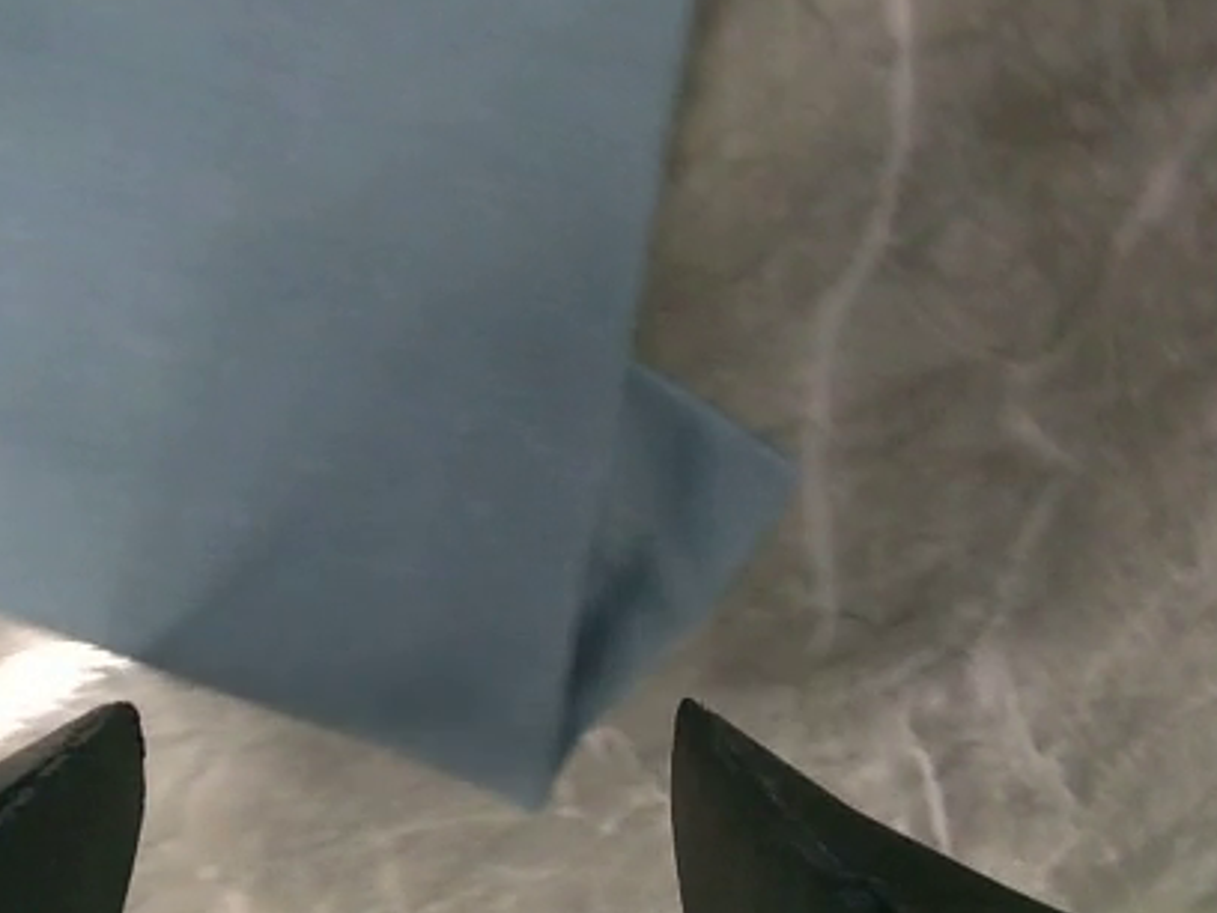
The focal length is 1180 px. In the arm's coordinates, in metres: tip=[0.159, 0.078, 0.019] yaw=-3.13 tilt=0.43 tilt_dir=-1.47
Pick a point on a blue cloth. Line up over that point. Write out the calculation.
Blue cloth: at (132, 267)
Going straight down, the gripper lands at: (411, 692)
Offset right in the picture ~ -0.031 m
Offset up in the picture ~ 0.057 m
Picture right, in the arm's axes = (cos(yaw), sin(yaw)) = (cos(-3.13), sin(-3.13)) = (-1.000, -0.012)
Picture up, in the arm's axes = (-sin(yaw), cos(yaw)) = (0.012, -1.000)
Move = offset right * picture right + offset up * picture up = -0.031 * (-1.000, -0.012) + 0.057 * (0.012, -1.000) = (0.032, -0.057) m
New position = tip + move = (0.159, 0.078) + (0.032, -0.057) = (0.191, 0.021) m
Length of the move = sqrt(0.032**2 + (-0.057)**2) = 0.065 m
Already lined up (within 0.02 m)? 0.065 >= 0.02, so no
